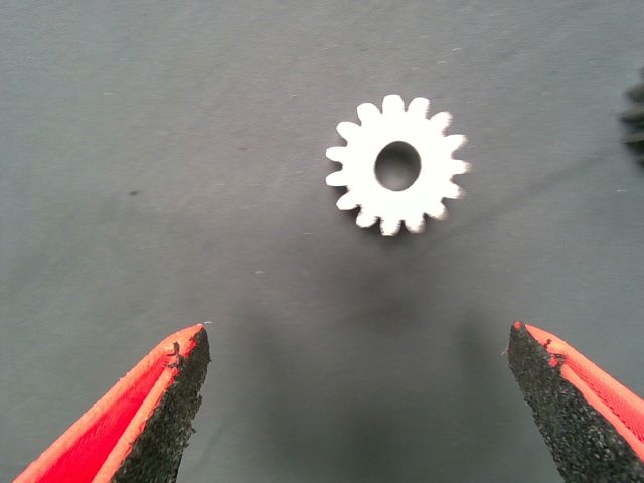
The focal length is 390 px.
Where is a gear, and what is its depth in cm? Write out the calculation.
Pixel: (396, 125)
Edges: (345, 146), (455, 184)
Size in pixels = sqrt((455 - 345)^2 + (184 - 146)^2) = 116 px
True size ≈ 3.5 cm
Depth = focal length * true size / size in pixels = 390 * 3.5 / 116 = 11.8 cm
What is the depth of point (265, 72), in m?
0.136
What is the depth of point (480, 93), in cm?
13.4
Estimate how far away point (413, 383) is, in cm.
14.9
